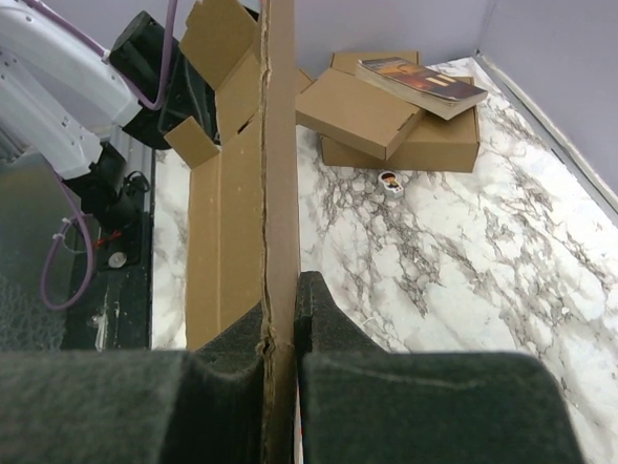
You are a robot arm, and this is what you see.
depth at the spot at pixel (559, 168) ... 68.2 cm
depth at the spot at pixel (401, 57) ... 81.7 cm
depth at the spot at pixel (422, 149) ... 67.7 cm
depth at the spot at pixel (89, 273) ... 65.7 cm
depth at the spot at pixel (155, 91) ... 48.0 cm
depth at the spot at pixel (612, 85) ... 60.2 cm
